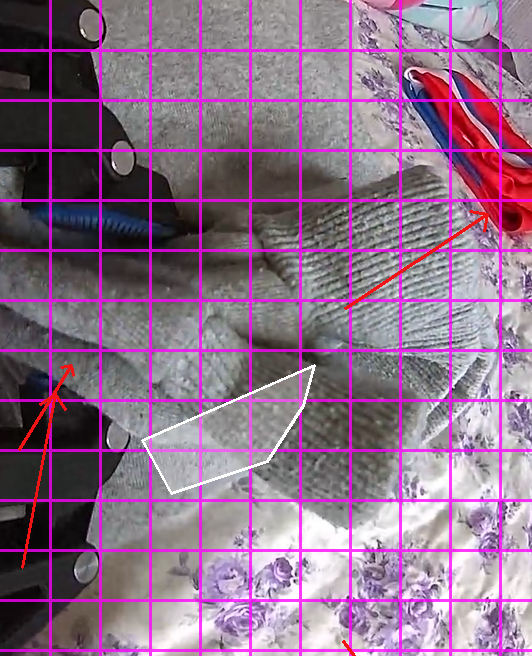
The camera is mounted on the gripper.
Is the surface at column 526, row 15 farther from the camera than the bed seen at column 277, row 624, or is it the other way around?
the surface at column 526, row 15

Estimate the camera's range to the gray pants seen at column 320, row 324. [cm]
about 9.9 cm

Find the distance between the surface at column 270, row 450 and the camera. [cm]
about 7.8 cm

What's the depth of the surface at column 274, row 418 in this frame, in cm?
about 7.9 cm

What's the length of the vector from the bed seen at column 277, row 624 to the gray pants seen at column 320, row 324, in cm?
about 13.2 cm

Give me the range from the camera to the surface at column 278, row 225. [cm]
about 10.0 cm

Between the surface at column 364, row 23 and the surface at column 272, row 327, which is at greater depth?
the surface at column 364, row 23

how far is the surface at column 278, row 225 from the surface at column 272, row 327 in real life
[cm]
about 2.4 cm

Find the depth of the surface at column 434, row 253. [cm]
about 9.2 cm

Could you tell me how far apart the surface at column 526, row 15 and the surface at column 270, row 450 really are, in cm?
about 87.7 cm

